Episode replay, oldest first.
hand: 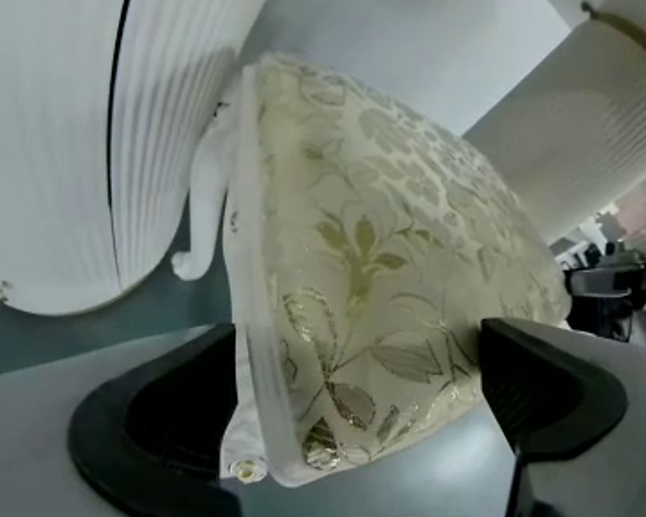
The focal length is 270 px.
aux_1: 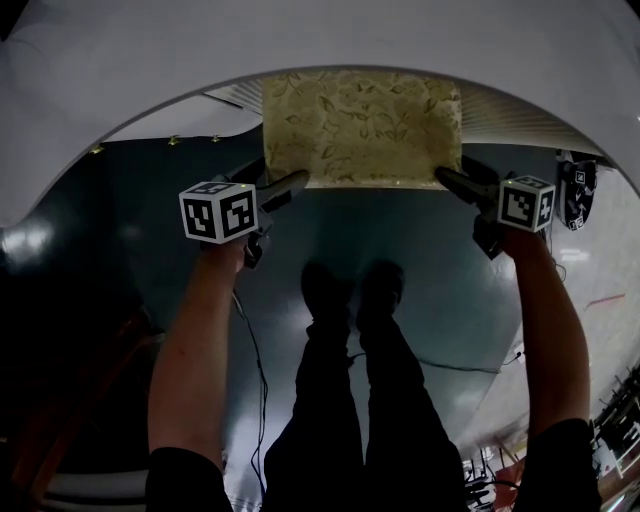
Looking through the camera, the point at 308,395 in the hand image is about 8.7 centimeters away.
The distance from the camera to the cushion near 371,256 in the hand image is 10.8 centimeters.
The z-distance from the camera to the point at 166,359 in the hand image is 7.7 centimeters.
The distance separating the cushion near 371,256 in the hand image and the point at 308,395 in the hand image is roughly 5.5 centimeters.
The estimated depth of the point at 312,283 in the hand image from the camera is 9.9 centimeters.
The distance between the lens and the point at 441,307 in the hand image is 10.9 centimeters.
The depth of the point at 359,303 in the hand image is 10.2 centimeters.
